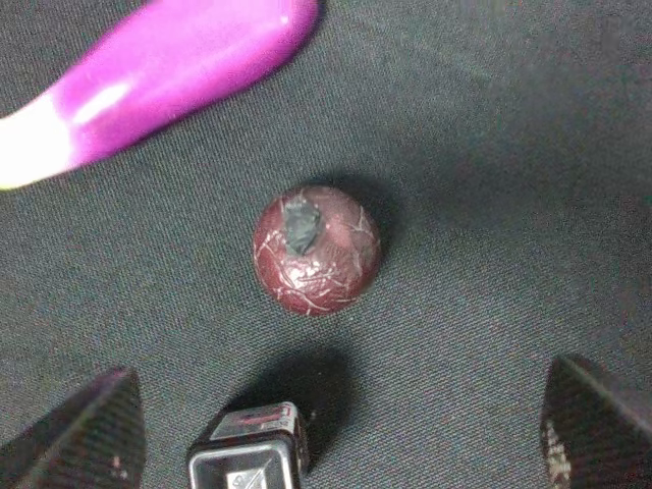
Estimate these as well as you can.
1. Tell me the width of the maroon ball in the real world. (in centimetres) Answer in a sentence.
I'd estimate 5.4cm.
